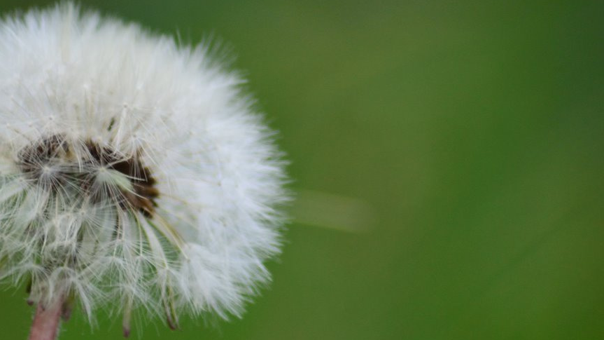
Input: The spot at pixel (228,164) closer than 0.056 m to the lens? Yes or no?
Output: no
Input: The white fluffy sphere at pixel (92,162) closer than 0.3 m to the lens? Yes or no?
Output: yes
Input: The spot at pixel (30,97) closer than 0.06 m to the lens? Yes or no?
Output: no
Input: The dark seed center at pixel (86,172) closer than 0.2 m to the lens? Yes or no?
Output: yes
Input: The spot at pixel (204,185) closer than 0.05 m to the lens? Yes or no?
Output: no
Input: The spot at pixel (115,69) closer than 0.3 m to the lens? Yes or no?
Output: yes
